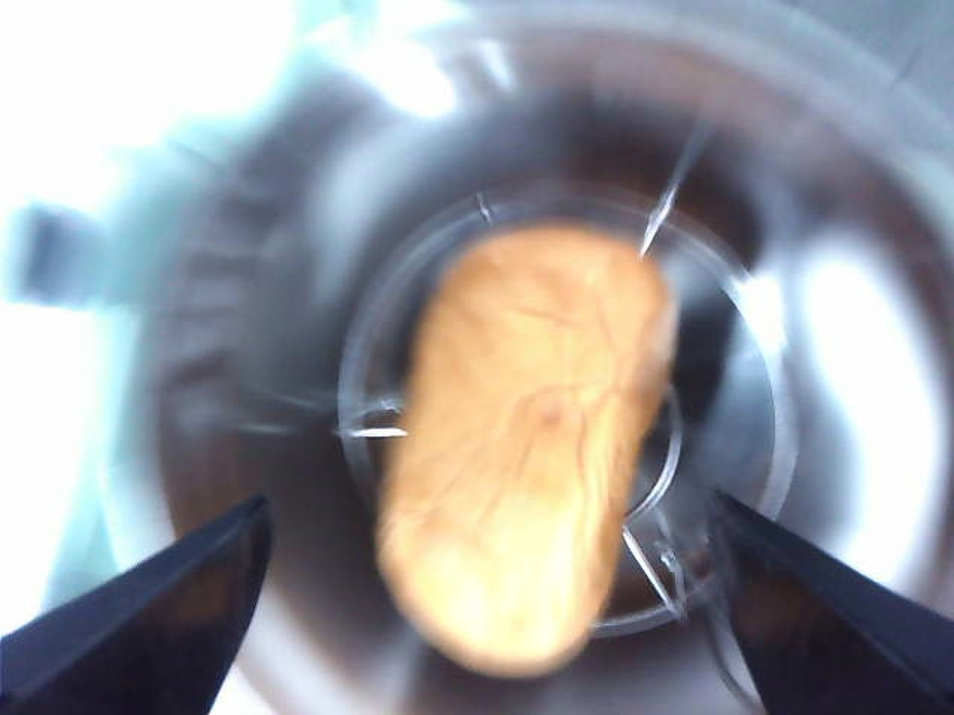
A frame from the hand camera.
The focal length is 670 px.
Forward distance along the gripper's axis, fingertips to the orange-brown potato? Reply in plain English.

The approach-axis offset between the TCP and the orange-brown potato is 1.7 centimeters.

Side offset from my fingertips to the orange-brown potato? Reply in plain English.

Relative to the jaws, the side-to-side position of the orange-brown potato is 0.6 centimeters to the right.

